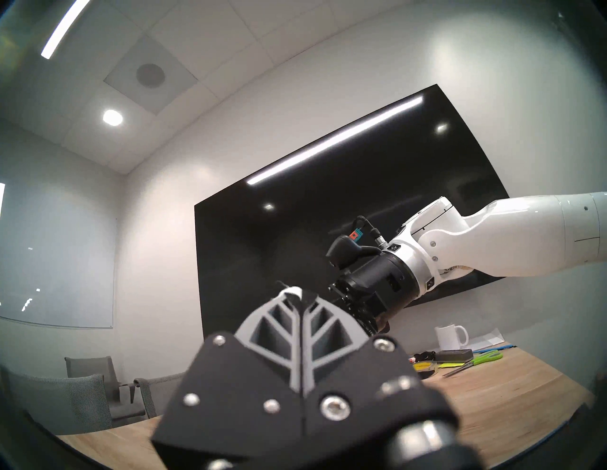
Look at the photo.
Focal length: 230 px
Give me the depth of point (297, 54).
around 176 cm

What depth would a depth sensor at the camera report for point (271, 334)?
around 9 cm

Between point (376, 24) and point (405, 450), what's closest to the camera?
point (405, 450)

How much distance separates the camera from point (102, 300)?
around 197 cm

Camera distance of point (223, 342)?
around 8 cm

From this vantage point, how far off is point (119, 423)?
around 134 cm

